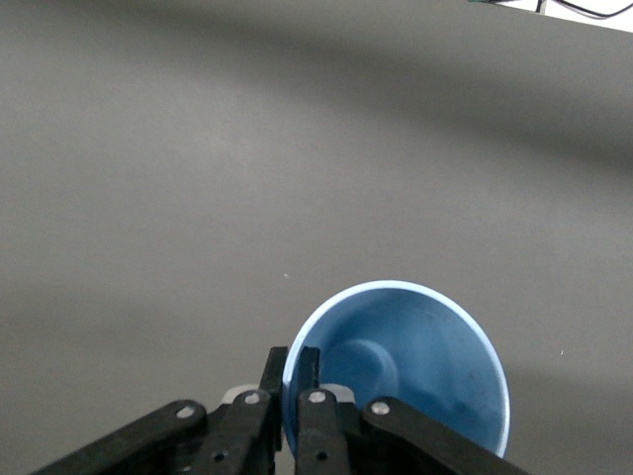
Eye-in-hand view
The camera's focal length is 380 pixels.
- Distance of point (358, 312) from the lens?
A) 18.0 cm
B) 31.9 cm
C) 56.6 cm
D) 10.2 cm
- A)
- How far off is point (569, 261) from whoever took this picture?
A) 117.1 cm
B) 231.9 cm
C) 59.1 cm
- C)
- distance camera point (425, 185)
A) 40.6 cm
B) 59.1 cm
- B)
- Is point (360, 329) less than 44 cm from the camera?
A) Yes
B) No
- A)
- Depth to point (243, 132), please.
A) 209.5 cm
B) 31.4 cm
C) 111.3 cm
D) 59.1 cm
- D)
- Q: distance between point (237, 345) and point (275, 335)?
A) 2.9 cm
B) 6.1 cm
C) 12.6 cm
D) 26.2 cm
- B)
